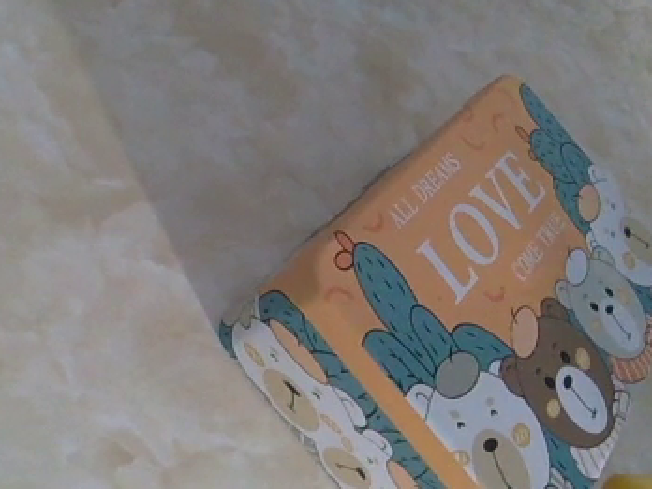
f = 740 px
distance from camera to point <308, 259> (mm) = 250
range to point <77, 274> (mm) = 271
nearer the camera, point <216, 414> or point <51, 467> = point <51, 467>
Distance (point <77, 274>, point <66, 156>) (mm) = 51
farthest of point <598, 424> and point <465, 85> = point <465, 85>
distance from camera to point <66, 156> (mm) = 287
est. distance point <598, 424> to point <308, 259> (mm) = 129
